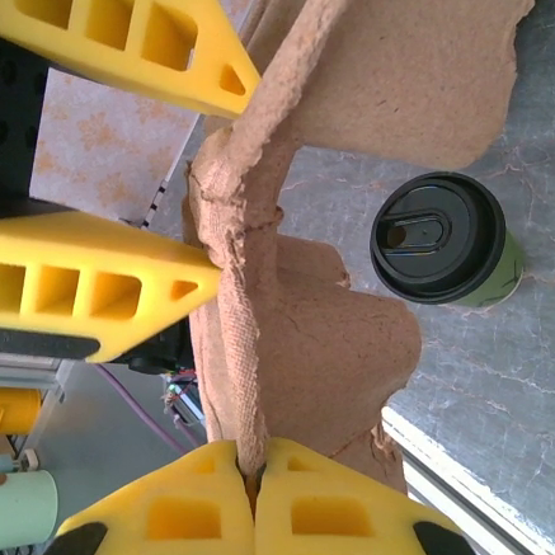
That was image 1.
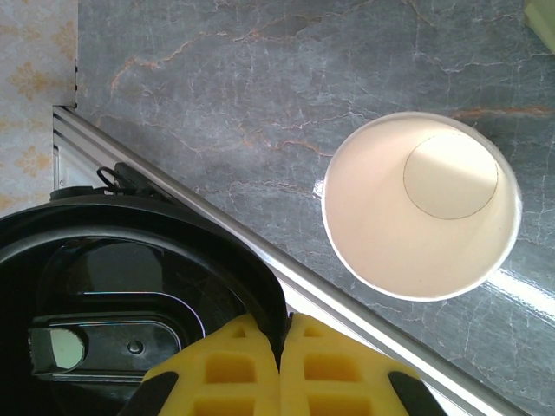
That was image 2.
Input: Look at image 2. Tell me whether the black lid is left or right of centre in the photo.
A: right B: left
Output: B
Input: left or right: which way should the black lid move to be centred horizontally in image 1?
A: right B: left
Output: B
